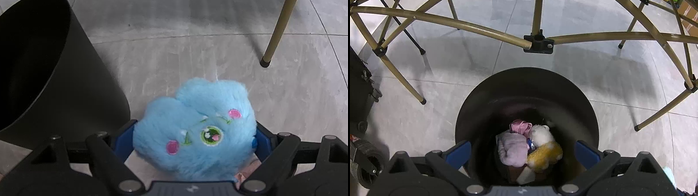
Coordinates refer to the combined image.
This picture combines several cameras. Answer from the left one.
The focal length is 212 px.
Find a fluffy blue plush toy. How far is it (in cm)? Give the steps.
Location: (199, 129)
Endpoints: (135, 125), (256, 133)
Apparent size = sqrt((256 - 135)^2 + (133 - 125)^2) = 121 px
True size: about 7.0 cm
Depth = focal length * true size / apparent size = 212 * 7.0 / 121 = 12.3 cm
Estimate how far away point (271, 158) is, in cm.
7.1
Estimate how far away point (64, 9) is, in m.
0.25
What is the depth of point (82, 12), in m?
0.58
